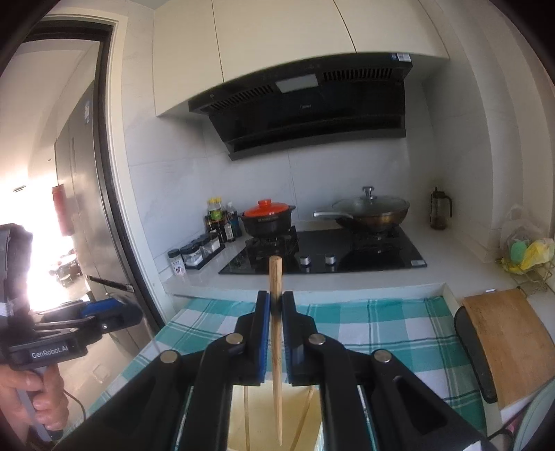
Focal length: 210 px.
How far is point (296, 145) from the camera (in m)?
0.93
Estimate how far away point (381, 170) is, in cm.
92.1
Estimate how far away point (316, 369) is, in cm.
7.3
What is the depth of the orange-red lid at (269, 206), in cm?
89.8
